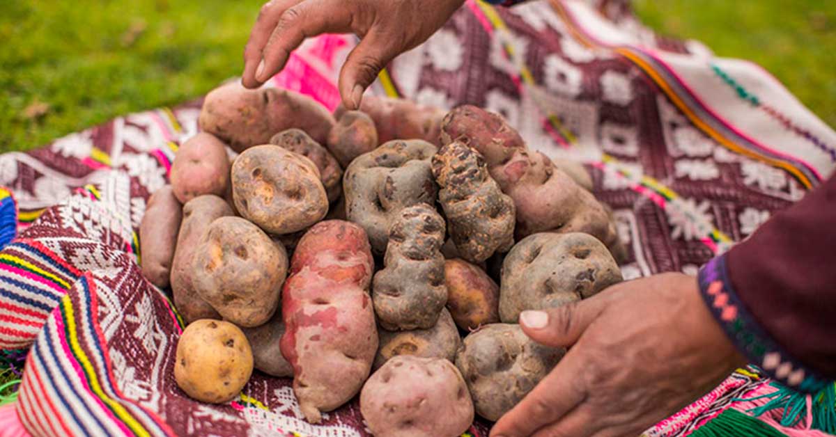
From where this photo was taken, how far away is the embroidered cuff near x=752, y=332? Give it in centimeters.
63.2 cm
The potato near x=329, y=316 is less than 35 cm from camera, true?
nope
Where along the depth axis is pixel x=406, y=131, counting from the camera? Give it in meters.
0.949 m
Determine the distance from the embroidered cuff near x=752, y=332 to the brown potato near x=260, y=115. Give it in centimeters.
46.2 cm
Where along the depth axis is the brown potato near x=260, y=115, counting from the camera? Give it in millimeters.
893 mm
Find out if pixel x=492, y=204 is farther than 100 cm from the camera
nope
